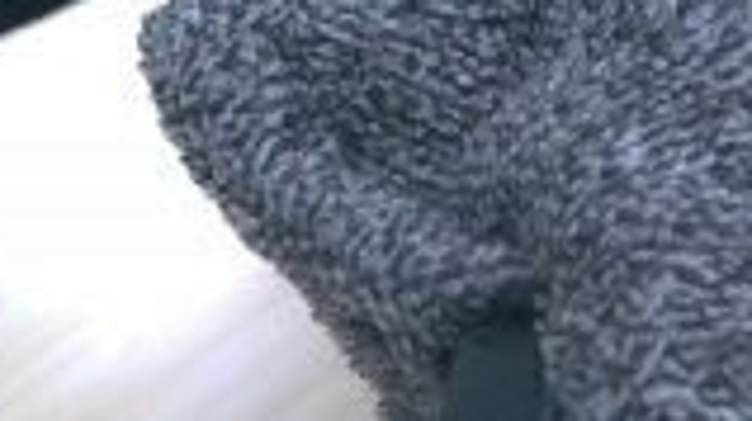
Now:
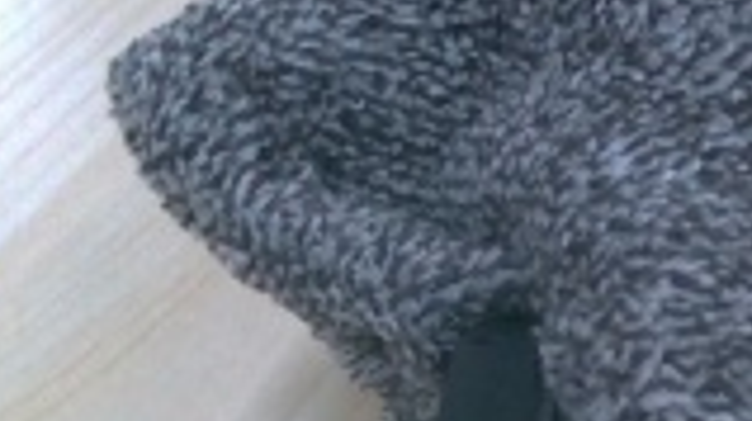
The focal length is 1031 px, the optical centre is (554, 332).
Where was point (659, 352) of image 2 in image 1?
moved
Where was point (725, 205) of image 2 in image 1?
moved
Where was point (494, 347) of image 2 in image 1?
on the gripper
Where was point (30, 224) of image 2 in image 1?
out of view
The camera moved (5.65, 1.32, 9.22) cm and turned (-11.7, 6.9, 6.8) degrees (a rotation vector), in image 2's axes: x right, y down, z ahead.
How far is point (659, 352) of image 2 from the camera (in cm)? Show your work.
Match in image 1: it moved, so can't triangulate
Depth by eye ≈ 8.4 cm
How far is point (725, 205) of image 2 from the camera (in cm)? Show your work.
Match in image 1: it moved, so can't triangulate
Depth by eye ≈ 9.0 cm
